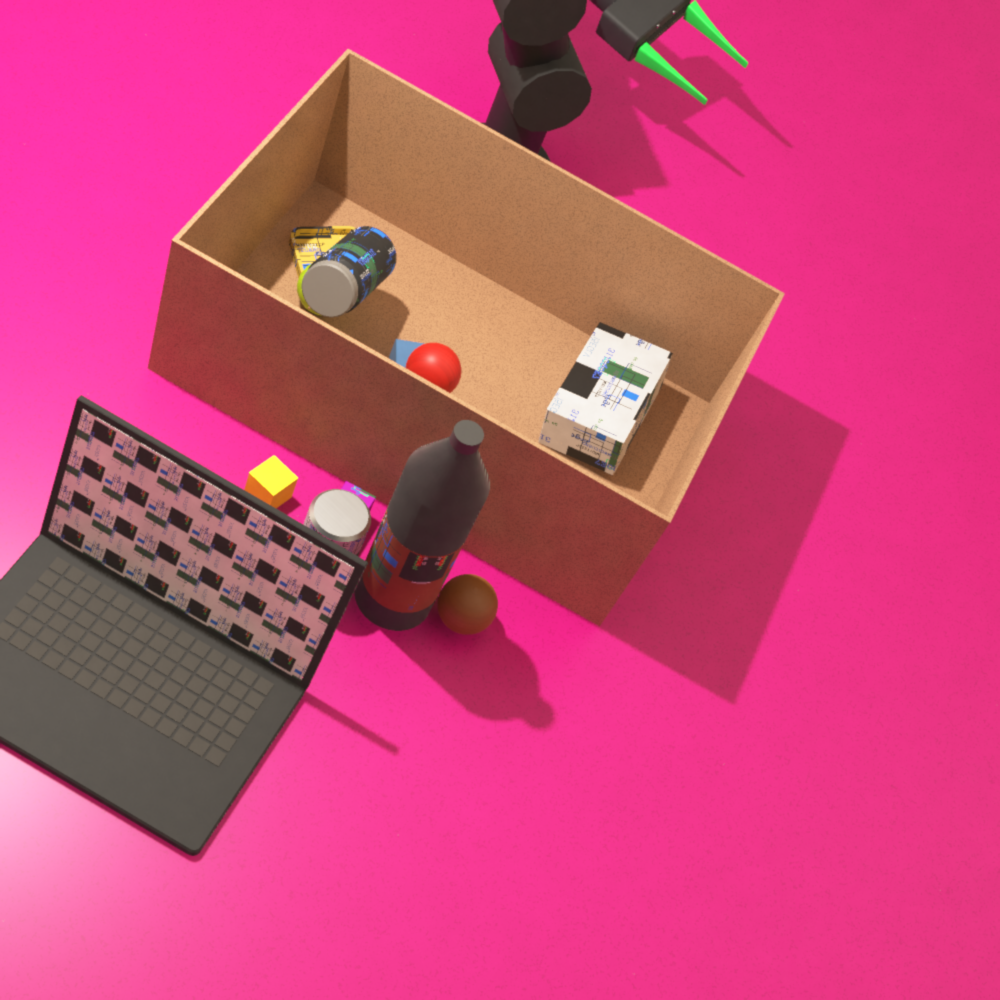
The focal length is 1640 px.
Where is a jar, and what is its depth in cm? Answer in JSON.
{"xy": [349, 271], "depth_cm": 184.9}
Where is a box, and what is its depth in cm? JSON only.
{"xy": [605, 398], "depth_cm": 197.6}
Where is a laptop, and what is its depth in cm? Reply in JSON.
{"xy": [160, 629], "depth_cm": 169.8}
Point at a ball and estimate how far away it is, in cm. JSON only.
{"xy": [467, 604], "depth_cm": 176.7}
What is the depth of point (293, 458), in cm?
188.4
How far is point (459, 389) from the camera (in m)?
2.009
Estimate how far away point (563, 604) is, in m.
1.876
